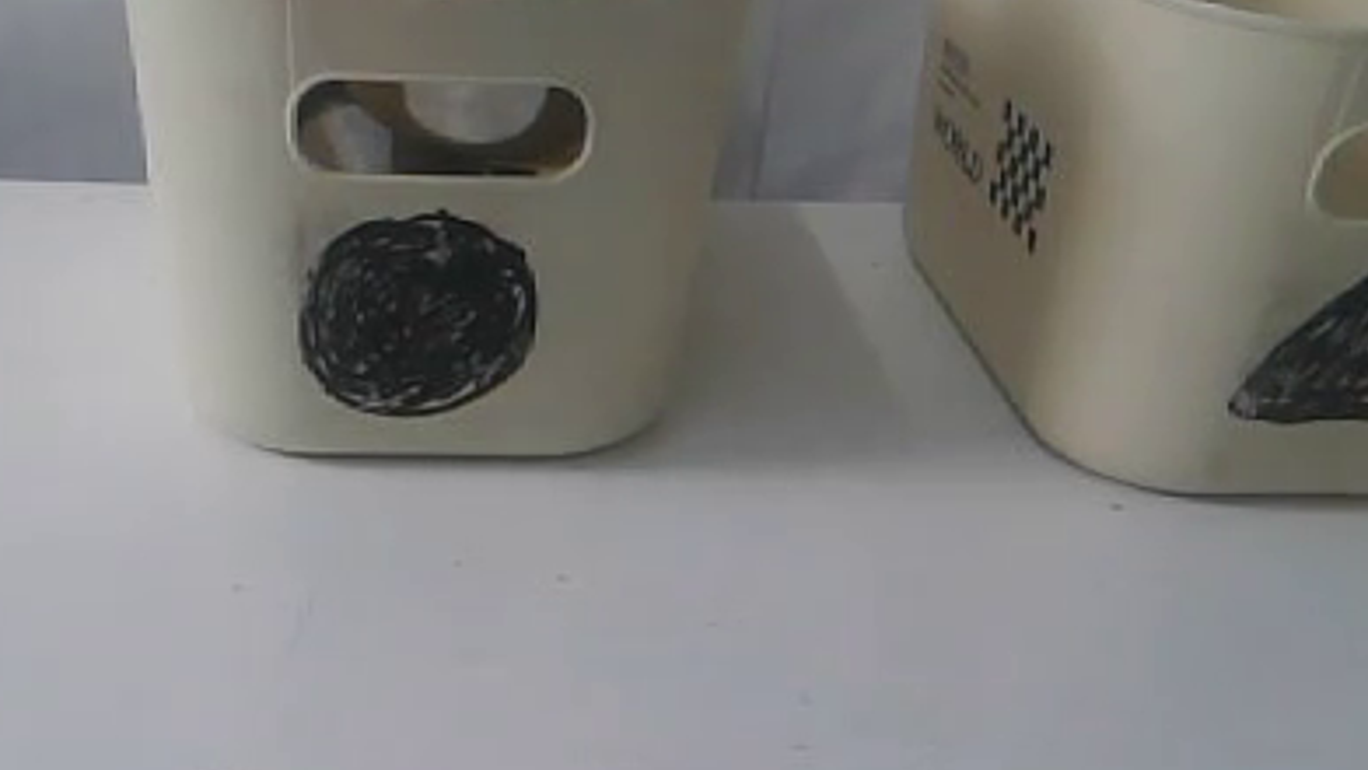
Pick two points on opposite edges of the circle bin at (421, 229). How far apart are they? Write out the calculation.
Physical size ~ 15.4 cm
Opposite edges: (148, 148), (715, 148)
Apparent size = 715 - 148 = 567 px
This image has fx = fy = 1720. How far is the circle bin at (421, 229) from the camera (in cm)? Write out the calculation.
Distance = focal length * physical size / apparent size = 1720 * 15.4 / 567 = 46.7 cm
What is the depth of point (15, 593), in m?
0.455
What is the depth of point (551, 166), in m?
0.466
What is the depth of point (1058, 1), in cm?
49.1
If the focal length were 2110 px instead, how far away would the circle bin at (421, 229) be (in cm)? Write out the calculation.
Distance = focal length * physical size / apparent size = 2110 * 15.4 / 567 = 57.3 cm
